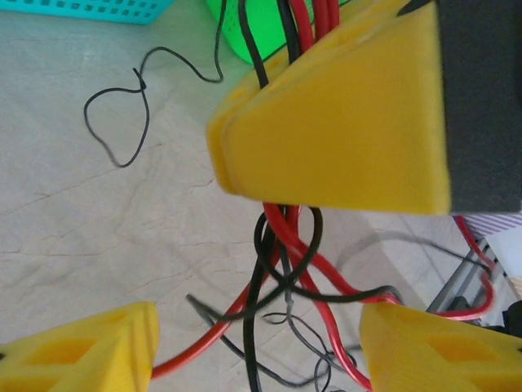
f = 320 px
Prompt: Which lateral side of the teal basket @ (115, 12), as seen in the photo, are the fingertips on?
Response: right

Prompt: Is the green basket @ (262, 11) found to the left or right of the teal basket @ (115, 12) in this wrist-cam image?
Response: right

Prompt: Based on this camera view, which vertical direction (up or down) moves the gripper away from the green basket @ (262, 11)?
Response: down

Prompt: Does moving the gripper forward 50cm result in the fingertips stopping short of the teal basket @ (115, 12)?
Response: Nope.

Prompt: would the gripper's fingertips end up short of the green basket @ (262, 11) after going 10cm forward?
Response: Yep.

